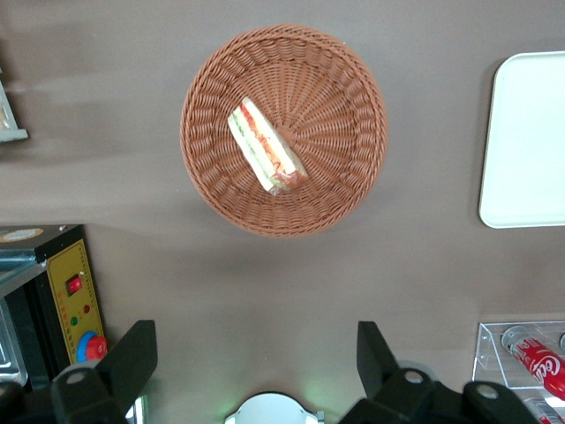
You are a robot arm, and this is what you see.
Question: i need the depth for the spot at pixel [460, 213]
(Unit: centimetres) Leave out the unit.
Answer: 56.7

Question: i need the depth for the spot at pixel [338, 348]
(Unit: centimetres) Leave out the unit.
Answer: 64.7

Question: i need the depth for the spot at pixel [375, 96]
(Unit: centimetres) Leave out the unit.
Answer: 46.8

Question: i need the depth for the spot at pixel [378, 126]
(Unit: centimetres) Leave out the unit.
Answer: 47.9

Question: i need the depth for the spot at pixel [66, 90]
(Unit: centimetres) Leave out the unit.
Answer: 52.2

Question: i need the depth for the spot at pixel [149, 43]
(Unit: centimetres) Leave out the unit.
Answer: 50.1

